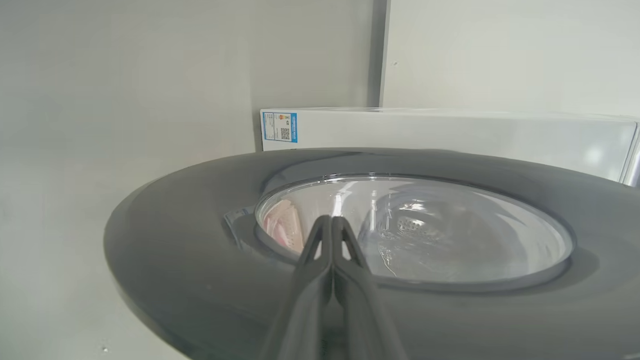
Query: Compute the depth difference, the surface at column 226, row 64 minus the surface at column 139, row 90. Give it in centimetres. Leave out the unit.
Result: 13.9
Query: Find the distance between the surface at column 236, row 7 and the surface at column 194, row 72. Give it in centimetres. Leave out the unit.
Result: 17.0
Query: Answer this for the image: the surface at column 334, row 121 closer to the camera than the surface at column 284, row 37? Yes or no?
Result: Yes
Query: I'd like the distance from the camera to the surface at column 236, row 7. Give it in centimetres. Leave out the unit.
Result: 56.7
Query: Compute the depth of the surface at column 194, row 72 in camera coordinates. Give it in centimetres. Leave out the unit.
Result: 51.9
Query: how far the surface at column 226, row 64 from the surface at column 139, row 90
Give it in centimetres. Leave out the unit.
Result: 19.4
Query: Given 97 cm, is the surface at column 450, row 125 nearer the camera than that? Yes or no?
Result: Yes
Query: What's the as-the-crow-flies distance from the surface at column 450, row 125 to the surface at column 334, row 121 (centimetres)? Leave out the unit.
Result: 21.4
